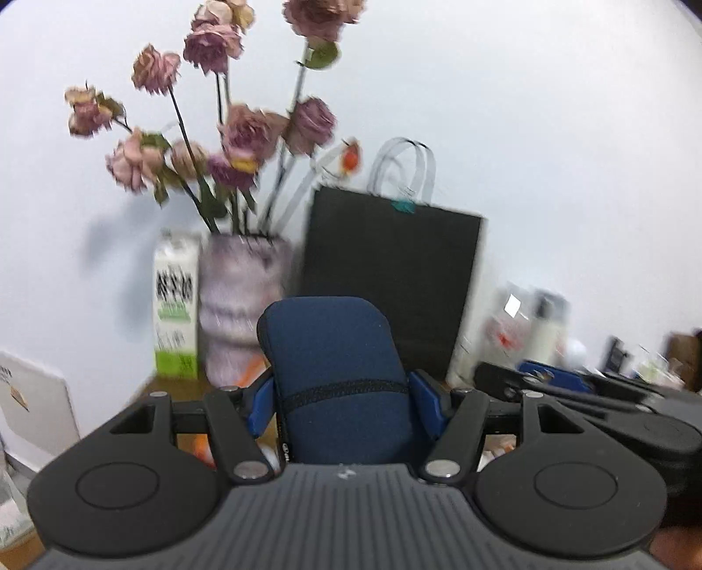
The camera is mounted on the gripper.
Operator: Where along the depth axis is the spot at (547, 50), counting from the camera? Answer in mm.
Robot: Its depth is about 483 mm.
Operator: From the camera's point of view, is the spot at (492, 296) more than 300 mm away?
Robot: Yes
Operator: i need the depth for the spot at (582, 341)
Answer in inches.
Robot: The spot at (582, 341) sits about 25.7 in away.
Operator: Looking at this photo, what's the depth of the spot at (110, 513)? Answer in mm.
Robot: I'd estimate 36 mm.
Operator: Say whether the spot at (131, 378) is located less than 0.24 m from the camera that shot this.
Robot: No
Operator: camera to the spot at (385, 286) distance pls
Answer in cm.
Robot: The camera is 46.8 cm from the spot at (385, 286).
